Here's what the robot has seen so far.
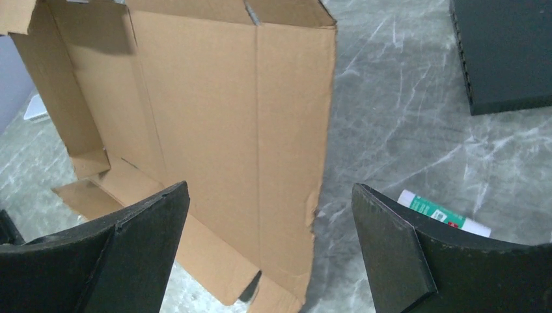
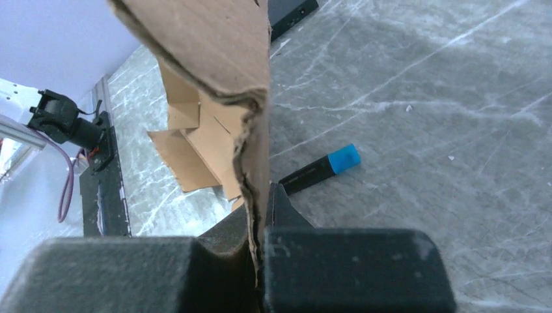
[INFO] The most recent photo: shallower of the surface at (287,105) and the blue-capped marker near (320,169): The blue-capped marker near (320,169).
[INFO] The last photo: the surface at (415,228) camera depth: 10.8 inches.
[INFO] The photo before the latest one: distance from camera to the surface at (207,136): 10.9 inches.
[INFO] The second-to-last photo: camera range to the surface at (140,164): 18.0 inches.
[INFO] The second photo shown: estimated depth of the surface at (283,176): 14.9 inches.
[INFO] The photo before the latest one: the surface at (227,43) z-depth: 8.0 inches.
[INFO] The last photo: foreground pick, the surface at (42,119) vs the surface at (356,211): The surface at (356,211).
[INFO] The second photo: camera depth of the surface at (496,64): 11.8 inches.
